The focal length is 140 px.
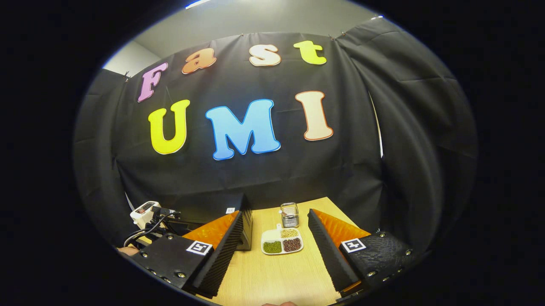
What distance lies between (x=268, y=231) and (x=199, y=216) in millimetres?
300

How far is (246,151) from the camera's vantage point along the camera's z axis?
632 millimetres

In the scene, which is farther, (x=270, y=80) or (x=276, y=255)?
(x=270, y=80)

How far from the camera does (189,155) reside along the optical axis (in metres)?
0.597

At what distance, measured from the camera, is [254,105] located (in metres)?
0.594

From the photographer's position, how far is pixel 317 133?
0.653 metres

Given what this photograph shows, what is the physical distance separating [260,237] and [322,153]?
1.819 feet

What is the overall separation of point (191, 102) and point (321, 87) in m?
0.684

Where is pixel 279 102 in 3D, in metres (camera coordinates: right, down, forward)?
(0.026, -0.292, 0.608)

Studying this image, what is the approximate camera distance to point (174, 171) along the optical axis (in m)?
0.597

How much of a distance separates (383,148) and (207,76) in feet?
3.607

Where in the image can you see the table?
(276, 276)

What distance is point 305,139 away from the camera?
2.155ft

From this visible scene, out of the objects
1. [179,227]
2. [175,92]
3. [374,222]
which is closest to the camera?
[179,227]

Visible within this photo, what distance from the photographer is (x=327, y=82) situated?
611mm

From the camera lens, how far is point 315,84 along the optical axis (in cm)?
60.9

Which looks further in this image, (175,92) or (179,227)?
(175,92)

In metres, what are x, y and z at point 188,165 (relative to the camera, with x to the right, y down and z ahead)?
(-0.438, 0.054, 0.605)
